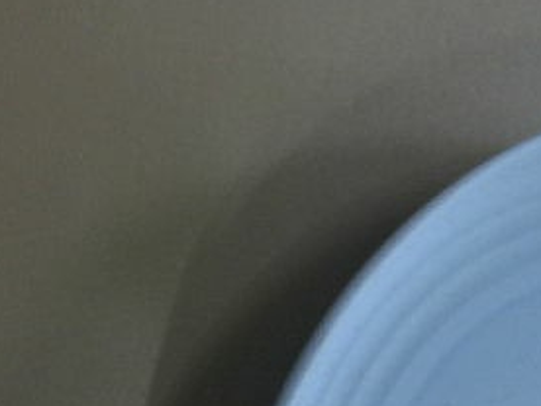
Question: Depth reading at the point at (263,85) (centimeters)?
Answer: 20.3

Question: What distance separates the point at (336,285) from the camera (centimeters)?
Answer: 21.4

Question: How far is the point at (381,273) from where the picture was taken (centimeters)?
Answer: 19.5

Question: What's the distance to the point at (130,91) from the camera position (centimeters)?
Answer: 19.3

